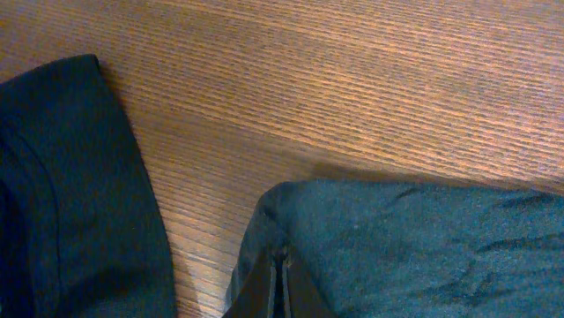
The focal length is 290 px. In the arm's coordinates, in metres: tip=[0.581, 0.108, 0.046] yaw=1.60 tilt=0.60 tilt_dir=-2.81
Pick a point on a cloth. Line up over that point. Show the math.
Cloth: at (86, 263)
Spot straight below the gripper: (297, 240)
Error right in the image ≈ -0.105 m
Error up in the image ≈ -0.015 m
Image right, in the arm's axes = (cos(yaw), sin(yaw)) = (cos(1.60), sin(1.60)) = (-0.029, 1.000)
Image up, in the arm's axes = (-sin(yaw), cos(yaw)) = (-1.000, -0.029)
Move = error right × image right + error up × image up = -0.105 × (-0.029, 1.000) + (-0.015) × (-1.000, -0.029) = (0.018, -0.105) m
Target = tip + move = (0.581, 0.108) + (0.018, -0.105) = (0.599, 0.003) m
Distance to move = √(0.018² + (-0.105)²) = 0.107 m
Lined up before moving (within 0.02 m)? 0.107 ≥ 0.02, so no
